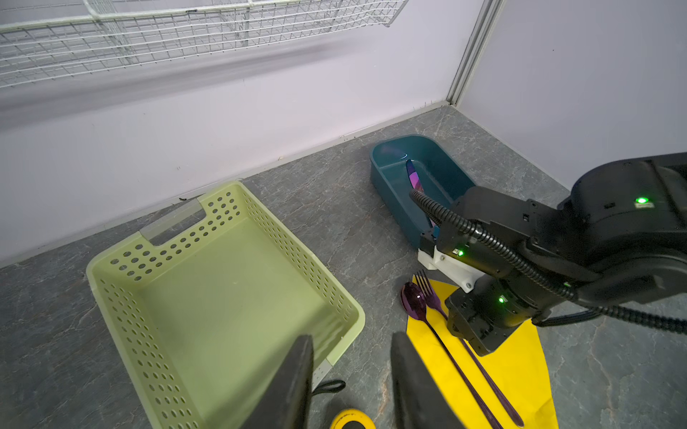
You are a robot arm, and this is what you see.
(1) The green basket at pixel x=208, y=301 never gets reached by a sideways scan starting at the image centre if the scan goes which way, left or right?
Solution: Right.
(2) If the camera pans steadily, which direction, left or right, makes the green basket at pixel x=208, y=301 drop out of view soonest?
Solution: Right.
